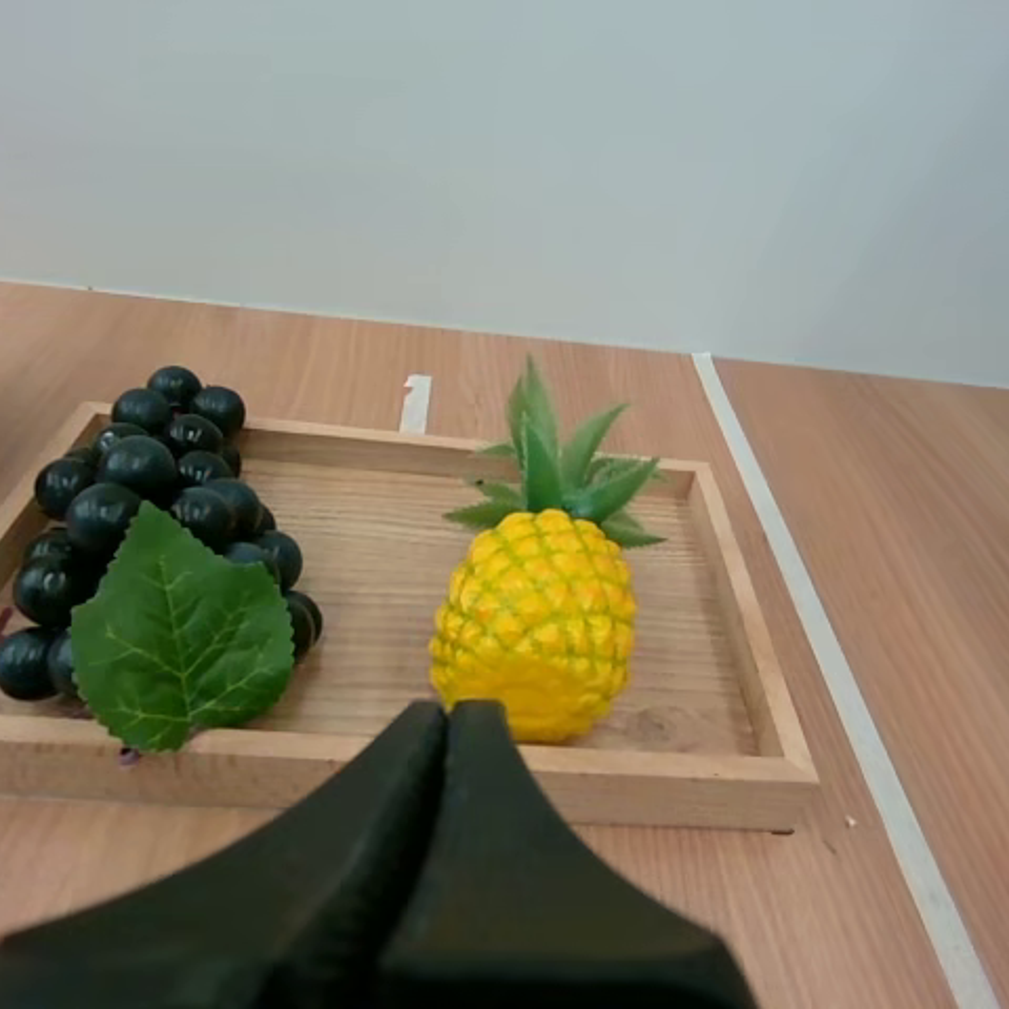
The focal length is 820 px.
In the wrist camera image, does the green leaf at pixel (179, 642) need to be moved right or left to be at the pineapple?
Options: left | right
right
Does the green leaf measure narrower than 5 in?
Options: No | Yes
Yes
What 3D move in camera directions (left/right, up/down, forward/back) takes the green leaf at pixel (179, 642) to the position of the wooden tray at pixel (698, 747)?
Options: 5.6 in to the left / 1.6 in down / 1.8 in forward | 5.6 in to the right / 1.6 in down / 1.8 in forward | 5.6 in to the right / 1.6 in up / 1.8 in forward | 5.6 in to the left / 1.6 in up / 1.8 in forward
5.6 in to the right / 1.6 in down / 1.8 in forward
